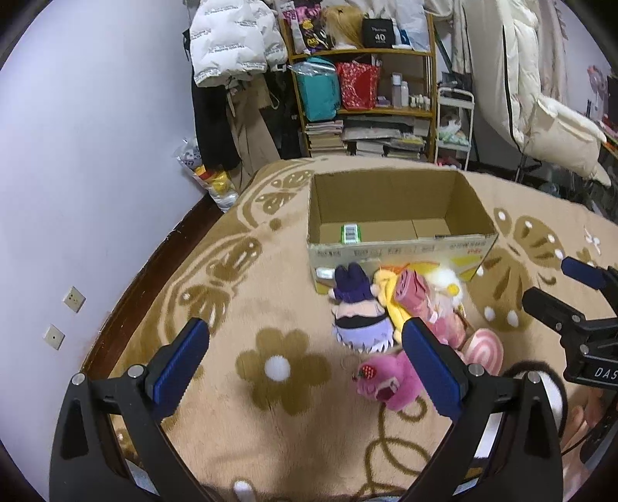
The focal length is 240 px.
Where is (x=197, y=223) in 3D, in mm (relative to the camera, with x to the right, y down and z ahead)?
(-639, -167, 1301)

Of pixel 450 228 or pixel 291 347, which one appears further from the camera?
pixel 450 228

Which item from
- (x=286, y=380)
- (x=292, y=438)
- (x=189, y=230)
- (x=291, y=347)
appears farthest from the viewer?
(x=189, y=230)

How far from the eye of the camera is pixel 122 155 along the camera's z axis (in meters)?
0.773

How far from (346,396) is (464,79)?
1281 millimetres

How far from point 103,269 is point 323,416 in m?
1.095

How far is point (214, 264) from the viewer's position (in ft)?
1.362

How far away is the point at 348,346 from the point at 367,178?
244 mm

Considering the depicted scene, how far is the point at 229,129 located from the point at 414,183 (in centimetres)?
98.3

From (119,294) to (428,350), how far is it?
125.0 cm

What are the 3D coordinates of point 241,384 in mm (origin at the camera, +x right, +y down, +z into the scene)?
(-81, 165, 258)

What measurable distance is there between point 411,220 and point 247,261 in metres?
0.302

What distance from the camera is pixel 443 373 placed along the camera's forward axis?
2.60 inches

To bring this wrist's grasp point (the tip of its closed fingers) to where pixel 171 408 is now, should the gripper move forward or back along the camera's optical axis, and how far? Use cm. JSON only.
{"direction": "back", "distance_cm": 6.9}

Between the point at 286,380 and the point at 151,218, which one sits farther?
the point at 151,218

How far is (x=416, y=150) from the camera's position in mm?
1094

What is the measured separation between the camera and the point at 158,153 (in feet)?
3.125

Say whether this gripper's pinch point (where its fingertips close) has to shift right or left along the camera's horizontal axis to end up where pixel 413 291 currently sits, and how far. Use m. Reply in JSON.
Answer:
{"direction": "right", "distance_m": 0.112}

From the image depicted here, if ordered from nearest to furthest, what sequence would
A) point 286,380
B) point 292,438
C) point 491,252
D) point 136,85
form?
point 292,438 → point 286,380 → point 491,252 → point 136,85

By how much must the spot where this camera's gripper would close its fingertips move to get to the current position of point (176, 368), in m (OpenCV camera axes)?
(-0.048, 0.009, -0.059)

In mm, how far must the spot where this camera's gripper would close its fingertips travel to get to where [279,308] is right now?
212

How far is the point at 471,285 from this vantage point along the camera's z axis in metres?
0.303

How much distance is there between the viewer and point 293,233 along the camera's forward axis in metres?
0.430

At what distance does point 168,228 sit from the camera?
3.732ft

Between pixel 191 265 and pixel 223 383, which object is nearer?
pixel 223 383

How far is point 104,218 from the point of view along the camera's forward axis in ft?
2.500

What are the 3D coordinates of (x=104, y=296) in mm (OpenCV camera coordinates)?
(-930, 206, 789)
